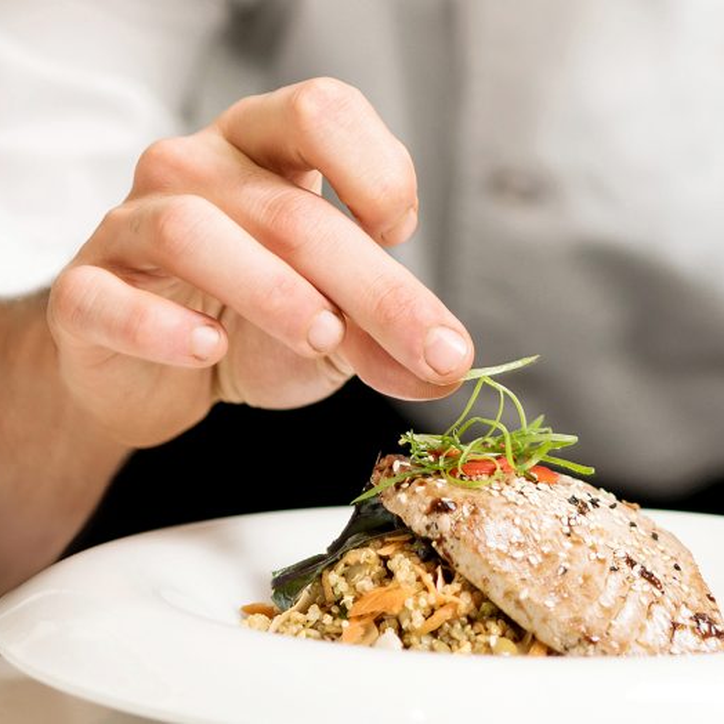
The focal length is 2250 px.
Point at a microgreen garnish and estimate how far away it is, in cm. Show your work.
Position in the image: (484, 442)
Endpoints: (353, 500), (576, 435)
Apparent size = sqrt((576 - 353)^2 + (500 - 435)^2) = 232 px
True size ≈ 6.6 cm
Depth = focal length * true size / apparent size = 2250 * 6.6 / 232 = 64.0 cm
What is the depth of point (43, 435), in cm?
79.7
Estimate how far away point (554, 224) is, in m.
0.94
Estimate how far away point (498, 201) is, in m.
0.94
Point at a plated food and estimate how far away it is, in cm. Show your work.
Position in the image: (498, 553)
Endpoints: (275, 574), (701, 574)
Apparent size = 701 - 275 = 426 px
True size ≈ 11.3 cm
Depth = focal length * true size / apparent size = 2250 * 11.3 / 426 = 59.7 cm
